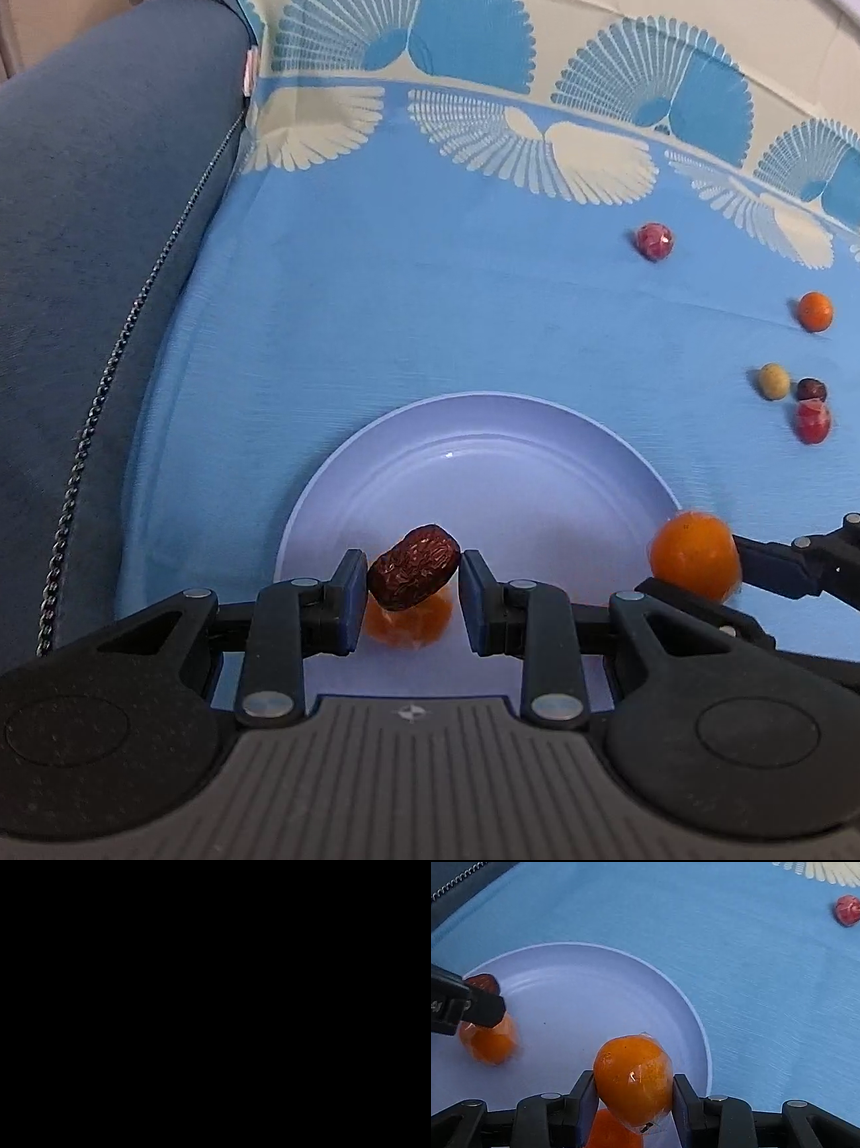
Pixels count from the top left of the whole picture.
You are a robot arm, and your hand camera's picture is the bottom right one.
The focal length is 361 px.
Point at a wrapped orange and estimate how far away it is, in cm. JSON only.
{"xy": [634, 1076], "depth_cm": 12.5}
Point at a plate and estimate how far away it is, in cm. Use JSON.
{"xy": [590, 1002], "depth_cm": 25.3}
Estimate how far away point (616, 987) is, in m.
0.256
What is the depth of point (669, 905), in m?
0.335
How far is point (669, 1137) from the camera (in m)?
0.184
